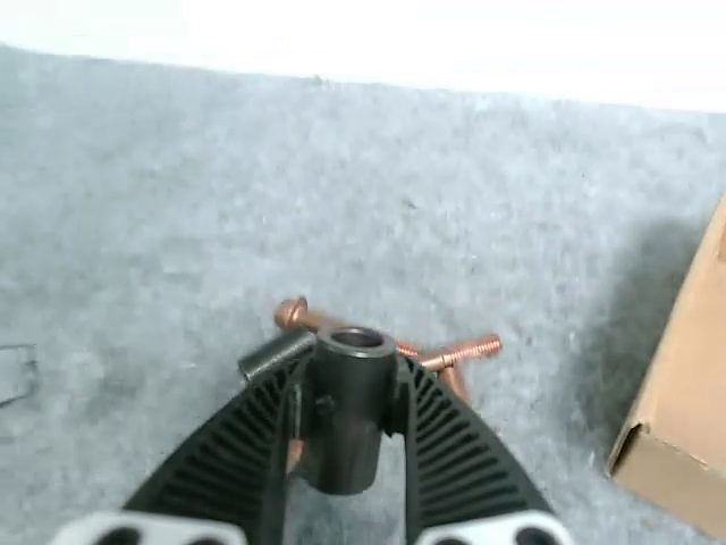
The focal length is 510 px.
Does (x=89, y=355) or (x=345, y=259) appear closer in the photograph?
(x=89, y=355)

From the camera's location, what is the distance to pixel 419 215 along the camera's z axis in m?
0.319

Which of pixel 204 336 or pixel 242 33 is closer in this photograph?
pixel 204 336

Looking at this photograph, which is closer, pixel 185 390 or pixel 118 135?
pixel 185 390

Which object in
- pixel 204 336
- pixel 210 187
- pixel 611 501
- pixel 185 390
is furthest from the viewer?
pixel 210 187

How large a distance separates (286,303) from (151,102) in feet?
1.008

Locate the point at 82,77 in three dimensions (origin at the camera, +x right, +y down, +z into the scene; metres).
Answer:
(-0.293, -0.194, 0.510)

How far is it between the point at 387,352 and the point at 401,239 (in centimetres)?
19.3

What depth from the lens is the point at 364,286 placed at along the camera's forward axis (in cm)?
27.7

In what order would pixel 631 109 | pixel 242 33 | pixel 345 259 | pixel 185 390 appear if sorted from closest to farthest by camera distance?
pixel 185 390, pixel 345 259, pixel 631 109, pixel 242 33

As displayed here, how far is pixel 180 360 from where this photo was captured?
0.249 meters

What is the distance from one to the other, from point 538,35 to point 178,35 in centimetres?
33.5

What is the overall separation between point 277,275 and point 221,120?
7.95 inches

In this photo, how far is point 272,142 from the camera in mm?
395

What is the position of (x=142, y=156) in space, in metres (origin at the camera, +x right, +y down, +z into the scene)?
(-0.180, -0.090, 0.394)

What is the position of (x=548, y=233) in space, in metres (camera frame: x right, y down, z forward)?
(0.100, -0.023, 0.300)

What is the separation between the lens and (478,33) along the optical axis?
408 millimetres

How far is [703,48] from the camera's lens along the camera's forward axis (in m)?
0.365

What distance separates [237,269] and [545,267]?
172 millimetres

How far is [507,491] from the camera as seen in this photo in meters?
0.084

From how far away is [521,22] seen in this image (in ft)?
1.289

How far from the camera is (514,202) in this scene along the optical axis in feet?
1.057

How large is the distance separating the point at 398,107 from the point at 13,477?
34.9cm
